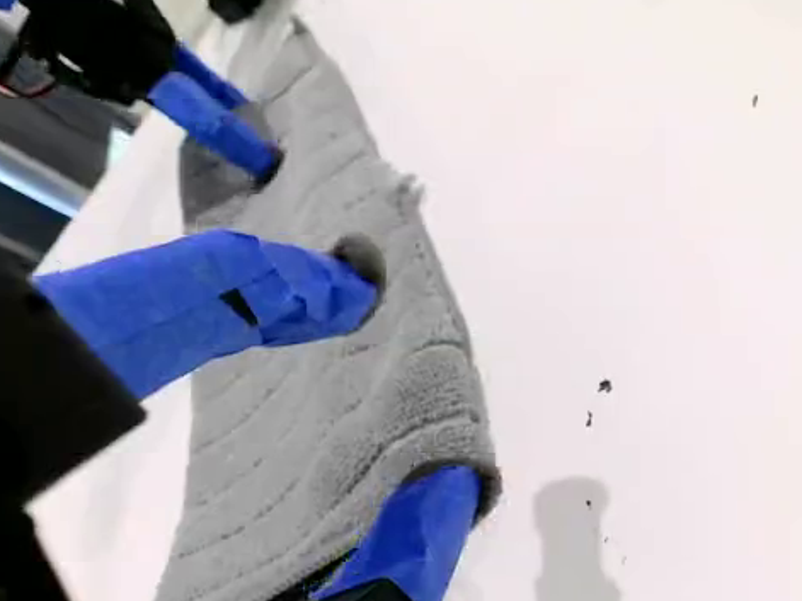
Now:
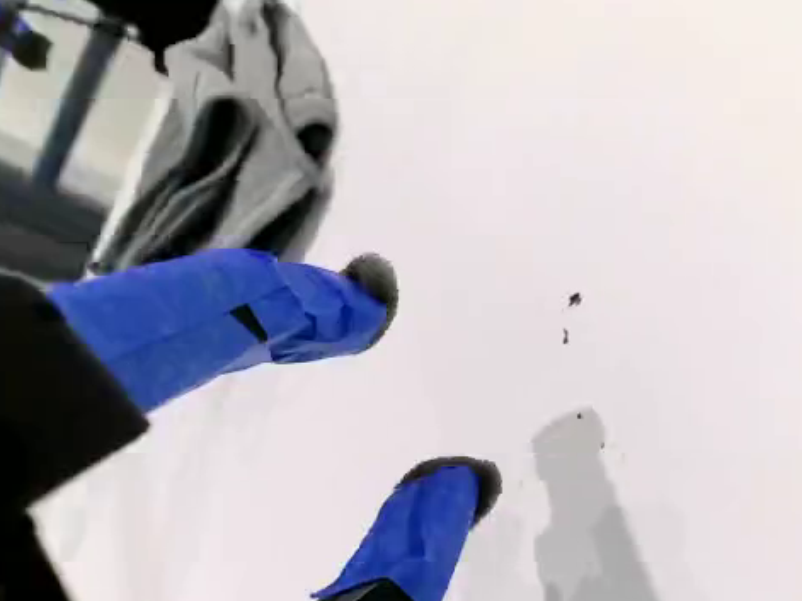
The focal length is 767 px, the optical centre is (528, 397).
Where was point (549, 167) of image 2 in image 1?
[603, 253]
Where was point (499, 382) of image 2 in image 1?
[517, 444]
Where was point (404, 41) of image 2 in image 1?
[483, 83]
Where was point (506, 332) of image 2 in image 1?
[533, 399]
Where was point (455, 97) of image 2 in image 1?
[524, 155]
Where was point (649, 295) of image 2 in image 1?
[676, 404]
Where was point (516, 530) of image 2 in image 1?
[508, 591]
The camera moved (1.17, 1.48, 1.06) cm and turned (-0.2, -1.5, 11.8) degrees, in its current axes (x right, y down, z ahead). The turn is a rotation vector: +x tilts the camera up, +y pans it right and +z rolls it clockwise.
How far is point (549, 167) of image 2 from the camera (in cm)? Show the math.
Same point in image 1: (603, 253)
Lens distortion: small
Without the rotation = (603, 253) rotated by (0.2, 1.5, -11.8) degrees = (592, 235)
Shift in y = 235 - 167 = 68 px
Pixels from centre = 235 - 397 = -162 px
Depth = (focal length * move down - pixels from centre * move ahead) / shift = (767 * 1.48 - (-162) * 1.06) / 68 = (1135.16 - (-171.72)) / 68 = 1306.88 / 68 = 19.2 cm
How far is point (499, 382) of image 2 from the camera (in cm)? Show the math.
Same point in image 1: (517, 444)
Lens distortion: small
Without the rotation = (517, 444) rotated by (0.2, 1.5, -11.8) degrees = (547, 441)
Shift in y = 441 - 382 = 59 px
Pixels from centre = 441 - 397 = 44 px
Depth = (focal length * move down - pixels from centre * move ahead) / shift = (767 * 1.48 - 44 * 1.06) / 59 = (1135.16 - 46.64) / 59 = 1088.52 / 59 = 18.4 cm
